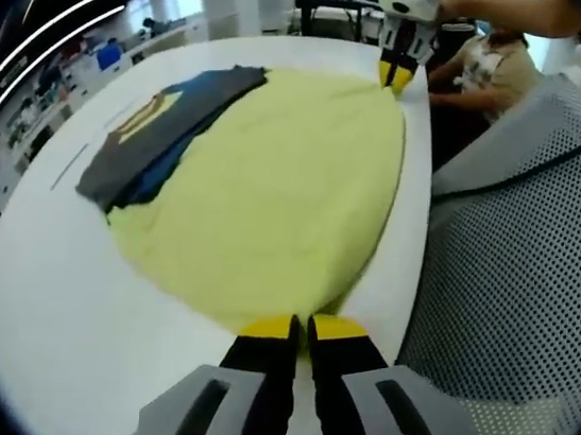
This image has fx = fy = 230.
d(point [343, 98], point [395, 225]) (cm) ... 19.4
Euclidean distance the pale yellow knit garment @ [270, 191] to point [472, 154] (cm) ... 19.0
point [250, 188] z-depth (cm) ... 18.6
